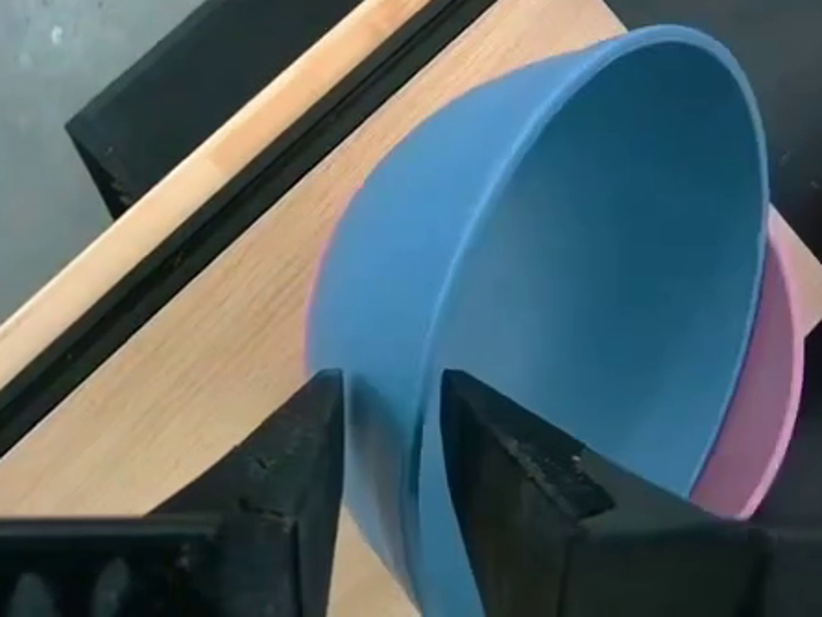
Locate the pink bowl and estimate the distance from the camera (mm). (782, 387), 181 millimeters
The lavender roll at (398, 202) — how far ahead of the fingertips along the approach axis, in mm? I can't spot any lavender roll.
